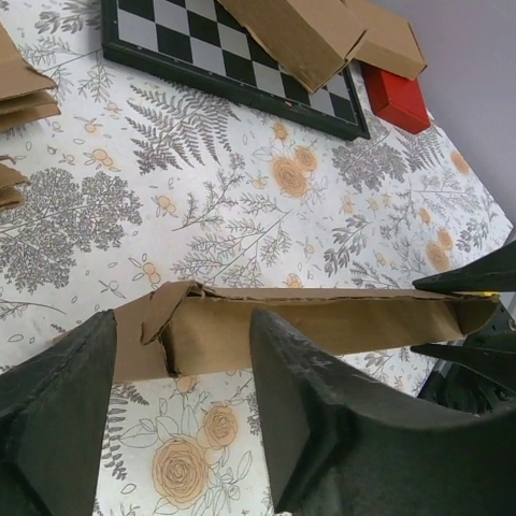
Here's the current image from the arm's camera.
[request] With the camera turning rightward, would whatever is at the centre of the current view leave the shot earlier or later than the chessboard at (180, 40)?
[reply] later
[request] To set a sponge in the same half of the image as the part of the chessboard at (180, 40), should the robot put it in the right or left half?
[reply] left
